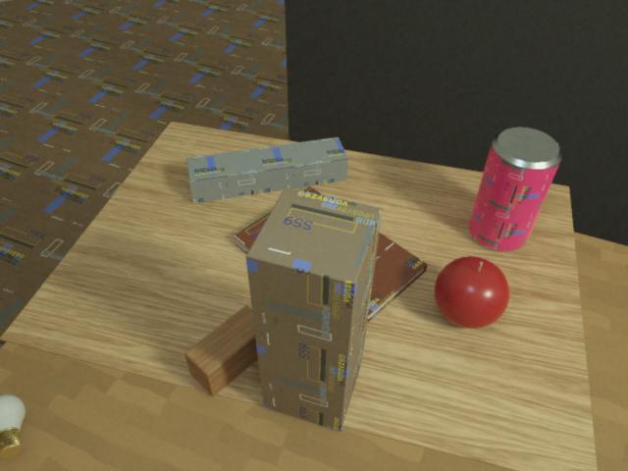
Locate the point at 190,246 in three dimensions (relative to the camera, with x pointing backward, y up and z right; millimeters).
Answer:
(-599, -12, -135)

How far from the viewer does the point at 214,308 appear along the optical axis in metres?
0.541

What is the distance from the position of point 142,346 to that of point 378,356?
219 mm

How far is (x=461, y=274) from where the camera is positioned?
49.5 centimetres

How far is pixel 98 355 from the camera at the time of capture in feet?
1.648

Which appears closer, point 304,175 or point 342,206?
point 342,206

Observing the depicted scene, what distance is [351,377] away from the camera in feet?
1.421

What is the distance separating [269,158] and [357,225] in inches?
12.90

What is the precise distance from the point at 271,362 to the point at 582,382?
0.933 feet

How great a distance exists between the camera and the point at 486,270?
49.6 centimetres

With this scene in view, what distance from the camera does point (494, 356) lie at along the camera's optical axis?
0.505 meters

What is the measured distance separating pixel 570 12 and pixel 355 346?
1.945 ft

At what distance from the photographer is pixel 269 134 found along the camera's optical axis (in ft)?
5.848

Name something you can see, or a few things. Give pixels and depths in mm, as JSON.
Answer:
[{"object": "block", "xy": [224, 352], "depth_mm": 461}, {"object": "can", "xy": [513, 187], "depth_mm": 532}]

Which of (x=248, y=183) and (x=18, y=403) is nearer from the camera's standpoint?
(x=18, y=403)

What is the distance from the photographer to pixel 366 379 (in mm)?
488

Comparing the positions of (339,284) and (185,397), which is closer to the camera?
(339,284)

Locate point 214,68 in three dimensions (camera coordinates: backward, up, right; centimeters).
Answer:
(-208.4, 63.8, -38.0)
